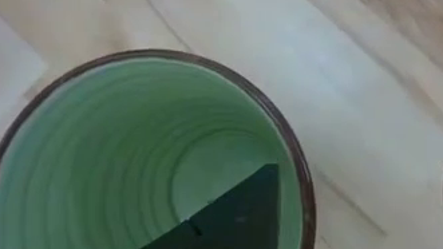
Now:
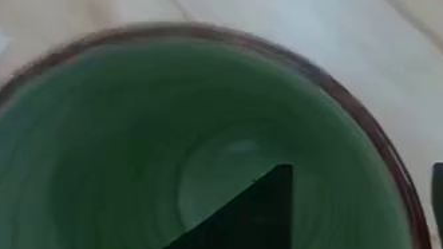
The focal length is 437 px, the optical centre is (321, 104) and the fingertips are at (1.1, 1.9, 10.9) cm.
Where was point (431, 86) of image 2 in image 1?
[385, 106]
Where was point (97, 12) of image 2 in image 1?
[115, 44]
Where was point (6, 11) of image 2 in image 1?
[45, 41]
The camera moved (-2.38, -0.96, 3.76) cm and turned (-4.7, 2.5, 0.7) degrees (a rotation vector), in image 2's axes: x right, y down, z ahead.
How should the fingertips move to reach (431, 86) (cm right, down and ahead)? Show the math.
Match in image 1: (385, 106)
Lens distortion: small
Corrected for the turn = (385, 106) rotated by (4.7, -2.5, -0.7) degrees = (366, 70)
Shift in x = 366 − 431 = -65 px
Pixels from centre = 366 − 321 = 45 px
Depth = (focal length × move right − pixels from centre × move ahead) / shift = (437 × (-2.38) − 45 × 3.76) / (-65) = (-1040.06 − 169.2) / (-65) = -1209.26 / (-65) = 18.6 cm
Right of the camera = (x − centre x) × depth / focal length = (431 − 321) × 18.6 / 437 = 4.7 cm
Down from the camera = (y − centre y) × depth / focal length = (86 − 104) × 18.6 / 437 = -0.8 cm
Offset = (right, down, depth) − fingertips = (4.7, -0.8, 18.6) − (1.1, 1.9, 10.9) = (3.6, -2.7, 7.7) cm
Is that point where the fingertips would close? no
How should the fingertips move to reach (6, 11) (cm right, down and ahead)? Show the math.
Match in image 1: (45, 41)
Lens distortion: small
Corrected for the turn = (45, 41) rotated by (4.7, -2.5, -0.7) degrees = (12, 5)
Shift in x = 12 − 6 = 6 px, too small to triangulate
Depth by eye ≈ 17.8 cm
Right of the camera ≈ -13.0 cm
Down from the camera ≈ -3.8 cm
Offset = (right, down, depth) − fingertips = (-13.0, -3.8, 17.8) − (1.1, 1.9, 10.9) = (-14.1, -5.7, 6.9) cm
Is that point where the fingertips would close? no
